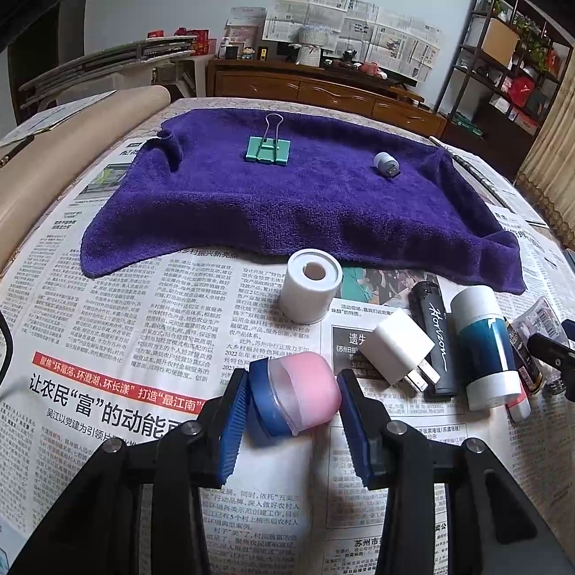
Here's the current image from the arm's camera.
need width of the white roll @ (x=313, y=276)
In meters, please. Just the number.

0.026

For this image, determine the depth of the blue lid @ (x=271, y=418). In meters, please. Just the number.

0.098

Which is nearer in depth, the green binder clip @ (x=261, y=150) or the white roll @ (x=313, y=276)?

white roll

